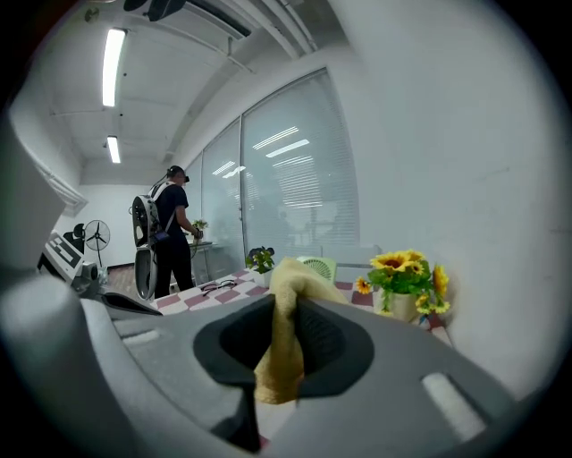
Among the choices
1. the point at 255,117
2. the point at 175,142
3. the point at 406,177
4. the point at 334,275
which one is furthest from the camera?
the point at 175,142

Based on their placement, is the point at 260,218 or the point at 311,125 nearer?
the point at 311,125

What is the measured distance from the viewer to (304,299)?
0.10m

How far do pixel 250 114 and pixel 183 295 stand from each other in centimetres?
178.6

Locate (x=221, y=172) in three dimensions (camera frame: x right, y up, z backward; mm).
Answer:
(-864, 740, -1594)

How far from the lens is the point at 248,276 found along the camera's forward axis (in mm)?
602

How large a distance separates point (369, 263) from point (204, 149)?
2.72 meters

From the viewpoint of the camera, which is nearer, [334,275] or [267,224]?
[334,275]

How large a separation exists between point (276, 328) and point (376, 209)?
814 millimetres

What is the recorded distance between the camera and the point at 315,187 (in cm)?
91.9

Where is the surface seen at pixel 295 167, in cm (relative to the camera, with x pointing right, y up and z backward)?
(6.6, 47.4, -99.6)

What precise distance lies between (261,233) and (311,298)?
116.1cm

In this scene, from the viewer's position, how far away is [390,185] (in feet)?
2.07

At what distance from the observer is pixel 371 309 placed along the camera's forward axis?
0.959 feet

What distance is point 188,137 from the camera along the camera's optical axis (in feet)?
7.81

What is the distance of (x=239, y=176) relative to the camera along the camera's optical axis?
1.38m

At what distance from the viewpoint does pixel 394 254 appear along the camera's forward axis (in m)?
0.26
